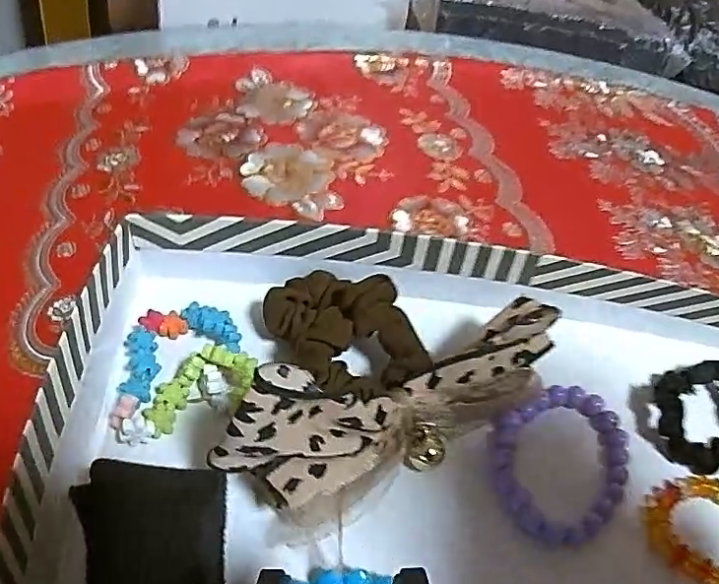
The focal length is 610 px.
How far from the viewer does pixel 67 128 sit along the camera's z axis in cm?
37.3

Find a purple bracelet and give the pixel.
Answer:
(555, 460)

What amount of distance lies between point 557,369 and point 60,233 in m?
0.260

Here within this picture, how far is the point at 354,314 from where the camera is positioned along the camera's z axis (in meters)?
0.242

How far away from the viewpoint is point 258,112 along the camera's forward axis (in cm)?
39.9

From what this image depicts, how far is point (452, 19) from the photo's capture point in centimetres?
58.0

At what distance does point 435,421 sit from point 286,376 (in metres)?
0.069

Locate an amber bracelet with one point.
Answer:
(688, 535)

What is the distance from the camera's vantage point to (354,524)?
20.1cm

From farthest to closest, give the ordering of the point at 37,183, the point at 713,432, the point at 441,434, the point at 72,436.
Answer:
the point at 37,183 → the point at 713,432 → the point at 441,434 → the point at 72,436

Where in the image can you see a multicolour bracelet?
[178, 370]

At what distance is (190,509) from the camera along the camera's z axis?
17.4cm

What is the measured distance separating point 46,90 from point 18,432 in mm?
303

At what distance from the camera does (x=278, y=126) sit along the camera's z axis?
388 mm

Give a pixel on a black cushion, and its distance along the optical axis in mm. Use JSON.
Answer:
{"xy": [148, 558], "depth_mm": 157}

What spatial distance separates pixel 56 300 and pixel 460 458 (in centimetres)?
19.7

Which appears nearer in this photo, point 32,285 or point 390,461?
point 390,461

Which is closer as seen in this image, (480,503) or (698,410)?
(480,503)

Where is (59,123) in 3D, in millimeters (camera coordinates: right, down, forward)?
(-203, -127, 377)

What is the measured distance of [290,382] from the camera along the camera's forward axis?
18.2 cm

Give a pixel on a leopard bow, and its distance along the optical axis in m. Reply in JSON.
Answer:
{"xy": [346, 405], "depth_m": 0.194}

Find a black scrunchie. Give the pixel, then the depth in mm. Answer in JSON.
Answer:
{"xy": [699, 405], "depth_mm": 264}

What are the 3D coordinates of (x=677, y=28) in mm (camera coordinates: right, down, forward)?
(422, -385, 694)
